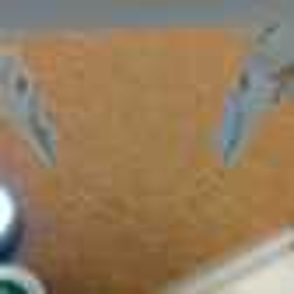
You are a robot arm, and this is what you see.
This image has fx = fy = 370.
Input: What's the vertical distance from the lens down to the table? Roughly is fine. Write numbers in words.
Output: Thirty-two centimetres
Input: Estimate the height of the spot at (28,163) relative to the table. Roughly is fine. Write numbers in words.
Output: Zero centimetres
